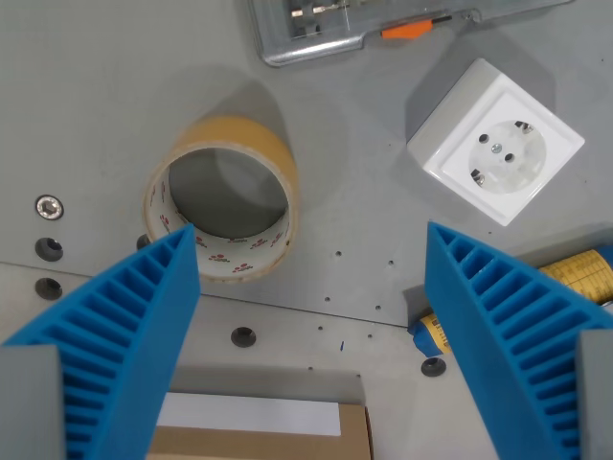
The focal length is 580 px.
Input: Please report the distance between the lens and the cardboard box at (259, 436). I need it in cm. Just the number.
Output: 40.1
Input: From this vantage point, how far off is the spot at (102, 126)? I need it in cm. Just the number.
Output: 34.8
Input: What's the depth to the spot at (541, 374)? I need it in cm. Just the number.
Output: 9.9
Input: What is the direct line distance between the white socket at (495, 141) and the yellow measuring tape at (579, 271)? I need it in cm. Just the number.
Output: 11.3
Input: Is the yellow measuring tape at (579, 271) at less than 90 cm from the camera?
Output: Yes.
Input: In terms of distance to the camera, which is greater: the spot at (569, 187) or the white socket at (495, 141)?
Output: spot at (569, 187)
